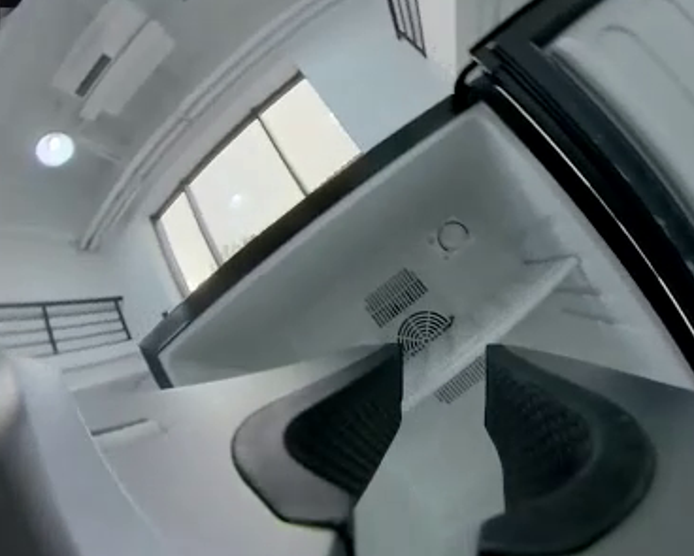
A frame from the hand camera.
Need to know the nearer one: the spot at pixel <632, 149> or the vent near <423, 332>.
A: the spot at pixel <632, 149> B: the vent near <423, 332>
Answer: A
Does the spot at pixel <361, 221> sit beyond the 100 mm mark from the camera?
A: No B: Yes
Answer: B
Is the spot at pixel <272, 21> nearer the camera than the spot at pixel <521, 138> is?
A: Yes B: No
Answer: B
How far into the scene is the spot at pixel <231, 213>, counting from the camera?
A: 943 mm B: 1967 mm C: 4105 mm D: 452 mm
Answer: C
Is the spot at pixel <430, 340> in front of the spot at pixel <457, 0>, as seen from the camera?
A: No B: Yes
Answer: B
